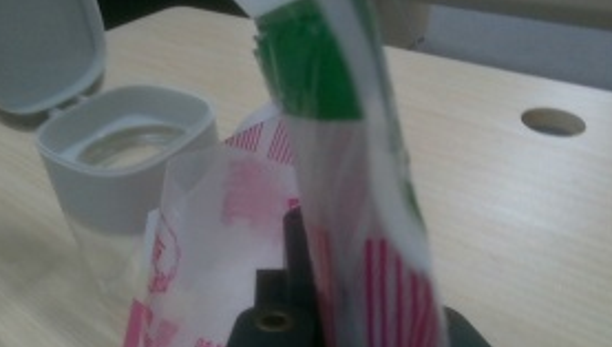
### What distance separates the spot at pixel <515, 288> from the camera (cm)? Tell me briefly.
Roughly 27.5 centimeters from the viewpoint.

### Say which is nearer to the lens: the spot at pixel <496, 266> or the spot at pixel <20, 177>. Answer in a sentence.
The spot at pixel <496, 266> is in front.

### Which one is more distant from the lens: the spot at pixel <451, 129> or the spot at pixel <445, 195>? Tell me briefly.
The spot at pixel <451, 129>, by depth.

### In three-dimensional space, how far apart are the spot at pixel <451, 129> and the spot at pixel <429, 80> (cm)? Tell me briefly.
Around 9.5 centimeters, point to point.

### What's the camera's distance to the spot at pixel <226, 124> (cm)? Answer in a sentence.
The depth is 43.1 centimeters.

### Tell me the distance from the viewpoint to the spot at pixel <429, 80>. Report lengths in cm. Answer in a sentence.
That's 49.5 centimeters.

